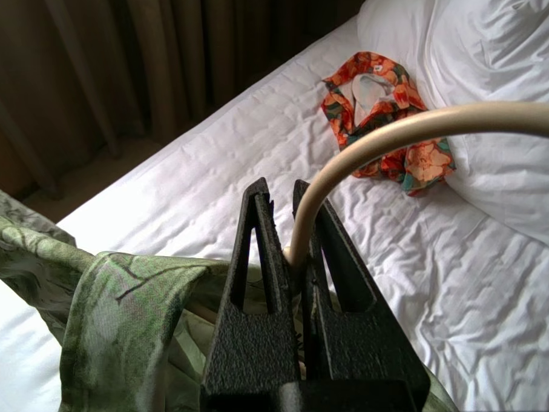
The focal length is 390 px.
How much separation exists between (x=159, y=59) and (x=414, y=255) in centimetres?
127.6

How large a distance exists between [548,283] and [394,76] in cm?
58.5

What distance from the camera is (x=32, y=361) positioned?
0.666 m

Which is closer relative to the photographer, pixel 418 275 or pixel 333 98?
pixel 418 275

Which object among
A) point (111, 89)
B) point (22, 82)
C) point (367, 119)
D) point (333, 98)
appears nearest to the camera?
point (367, 119)

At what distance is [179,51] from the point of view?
1.683 meters

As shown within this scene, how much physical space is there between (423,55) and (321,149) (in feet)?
1.149

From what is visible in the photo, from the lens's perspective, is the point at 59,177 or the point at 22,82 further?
the point at 59,177

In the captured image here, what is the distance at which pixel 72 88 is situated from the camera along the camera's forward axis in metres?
1.707

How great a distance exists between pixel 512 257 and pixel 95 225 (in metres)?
0.906

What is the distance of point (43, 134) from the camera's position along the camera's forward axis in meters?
1.751

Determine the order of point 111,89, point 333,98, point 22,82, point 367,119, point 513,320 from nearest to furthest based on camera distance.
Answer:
point 513,320 → point 367,119 → point 333,98 → point 22,82 → point 111,89

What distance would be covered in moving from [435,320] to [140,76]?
165.3 cm

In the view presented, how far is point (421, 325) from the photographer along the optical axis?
76.7cm

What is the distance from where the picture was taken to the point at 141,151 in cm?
199.0

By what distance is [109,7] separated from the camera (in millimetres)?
1559

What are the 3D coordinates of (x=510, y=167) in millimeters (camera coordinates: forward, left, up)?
(847, -498, 81)

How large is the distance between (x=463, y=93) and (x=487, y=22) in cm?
14.8

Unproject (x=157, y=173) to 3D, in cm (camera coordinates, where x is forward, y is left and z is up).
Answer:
(92.7, 28.4, 7.7)

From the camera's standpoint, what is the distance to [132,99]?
185.5cm

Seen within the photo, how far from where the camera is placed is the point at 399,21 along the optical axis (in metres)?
1.067

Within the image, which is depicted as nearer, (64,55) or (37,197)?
(64,55)

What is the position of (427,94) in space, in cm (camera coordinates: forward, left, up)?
(98.0, -37.4, 27.5)
